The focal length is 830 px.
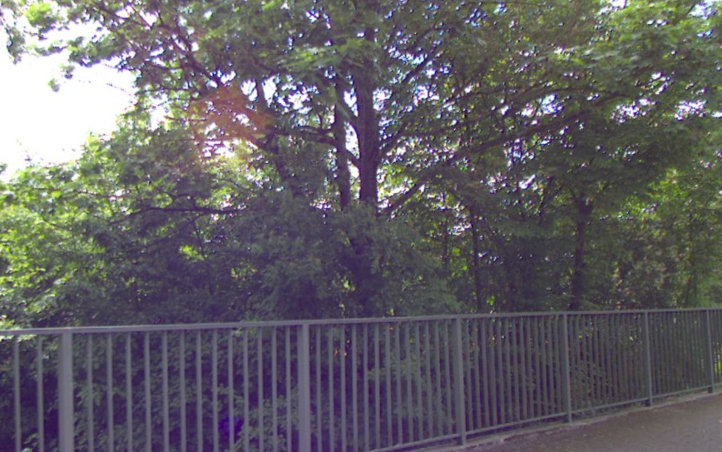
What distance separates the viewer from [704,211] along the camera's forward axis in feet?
47.3

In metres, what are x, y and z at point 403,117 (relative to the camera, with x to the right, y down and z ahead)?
(0.46, -1.25, 10.42)

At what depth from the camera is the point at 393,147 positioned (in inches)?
450

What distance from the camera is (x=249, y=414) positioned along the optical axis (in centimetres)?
791

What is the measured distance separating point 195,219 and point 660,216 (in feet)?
24.9

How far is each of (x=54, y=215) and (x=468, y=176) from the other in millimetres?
5296

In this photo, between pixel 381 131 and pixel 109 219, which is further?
pixel 381 131

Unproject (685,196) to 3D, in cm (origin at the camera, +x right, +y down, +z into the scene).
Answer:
(504, -40, 1448)

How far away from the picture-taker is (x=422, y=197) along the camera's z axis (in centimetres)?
1121

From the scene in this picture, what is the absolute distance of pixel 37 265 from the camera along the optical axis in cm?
1065

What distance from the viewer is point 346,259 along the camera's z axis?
28.0ft

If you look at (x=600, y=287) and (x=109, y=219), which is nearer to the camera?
(x=109, y=219)

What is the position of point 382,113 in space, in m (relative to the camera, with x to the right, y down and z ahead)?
(0.22, -1.34, 10.70)

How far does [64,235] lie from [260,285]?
9.92 feet

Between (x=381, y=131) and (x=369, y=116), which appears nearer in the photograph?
(x=369, y=116)

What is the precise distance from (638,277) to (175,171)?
7450 millimetres

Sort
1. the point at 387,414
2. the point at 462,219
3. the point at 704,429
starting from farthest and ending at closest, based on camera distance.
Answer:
the point at 462,219 > the point at 704,429 > the point at 387,414

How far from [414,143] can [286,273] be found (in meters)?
3.74

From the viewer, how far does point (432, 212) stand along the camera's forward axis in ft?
40.1

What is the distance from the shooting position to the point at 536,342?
10.3 meters

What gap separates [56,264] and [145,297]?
5.91 ft

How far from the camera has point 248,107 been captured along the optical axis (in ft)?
25.0

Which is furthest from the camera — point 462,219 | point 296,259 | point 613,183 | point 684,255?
point 684,255
